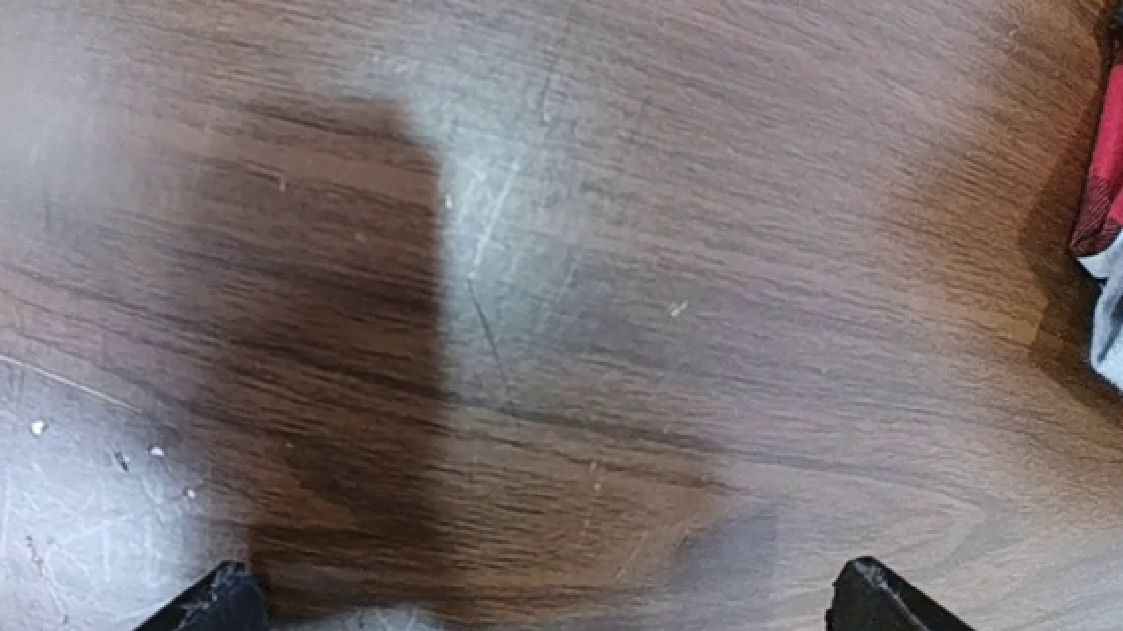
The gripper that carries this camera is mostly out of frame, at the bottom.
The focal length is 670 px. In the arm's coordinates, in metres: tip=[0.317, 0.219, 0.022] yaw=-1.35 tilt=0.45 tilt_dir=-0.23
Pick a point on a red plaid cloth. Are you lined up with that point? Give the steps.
Red plaid cloth: at (1120, 169)
Where the gripper would land: (535, 577)
Gap right in the image ~ 0.148 m
Gap up in the image ~ 0.073 m
Image right, in the arm's axes = (cos(yaw), sin(yaw)) = (cos(-1.35), sin(-1.35)) = (0.219, -0.976)
Image up, in the arm's axes = (-sin(yaw), cos(yaw)) = (0.976, 0.219)
Move = gap right * image right + gap up * image up = 0.148 * (0.219, -0.976) + 0.073 * (0.976, 0.219) = (0.104, -0.128) m
Goal = tip + move = (0.317, 0.219) + (0.104, -0.128) = (0.421, 0.091) m
Length of the move = sqrt(0.104**2 + (-0.128)**2) = 0.165 m
Lined up (within 0.02 m)? 0.165 >= 0.02, so no
